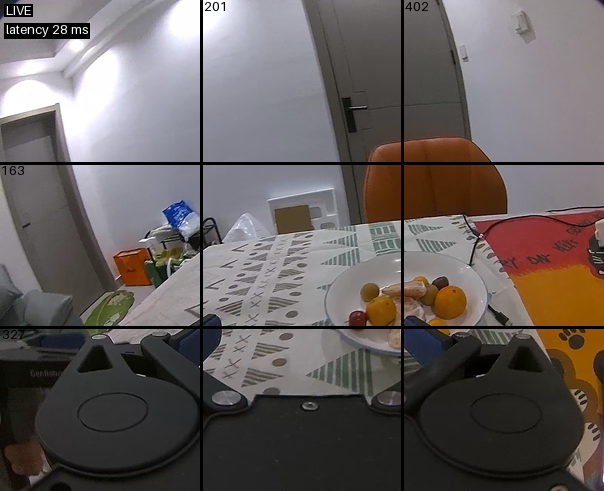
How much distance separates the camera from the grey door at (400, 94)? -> Roughly 1.48 m from the viewpoint.
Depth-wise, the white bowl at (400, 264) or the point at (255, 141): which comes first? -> The white bowl at (400, 264) is the nearer one.
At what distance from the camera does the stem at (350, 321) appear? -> It's about 0.32 m away.
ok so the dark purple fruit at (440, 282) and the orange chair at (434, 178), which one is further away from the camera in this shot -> The orange chair.
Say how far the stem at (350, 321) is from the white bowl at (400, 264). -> Straight line: 0.13 m.
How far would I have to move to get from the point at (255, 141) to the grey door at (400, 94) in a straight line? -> Close to 0.99 m.
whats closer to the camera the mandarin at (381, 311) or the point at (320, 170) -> The mandarin at (381, 311), it seems.
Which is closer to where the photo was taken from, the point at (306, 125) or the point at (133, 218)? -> The point at (306, 125), by the look of it.
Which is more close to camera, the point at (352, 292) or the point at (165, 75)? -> The point at (352, 292), I think.
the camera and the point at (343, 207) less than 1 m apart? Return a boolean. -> false
